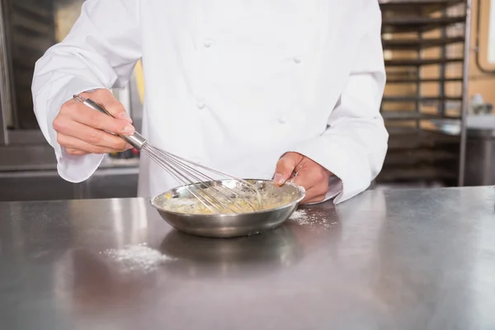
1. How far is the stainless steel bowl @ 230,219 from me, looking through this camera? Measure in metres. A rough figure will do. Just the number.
1.08
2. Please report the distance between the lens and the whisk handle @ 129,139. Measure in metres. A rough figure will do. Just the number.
1.17
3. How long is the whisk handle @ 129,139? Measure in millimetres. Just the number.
126
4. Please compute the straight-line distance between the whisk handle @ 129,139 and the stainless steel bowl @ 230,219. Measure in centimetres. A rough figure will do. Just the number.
21
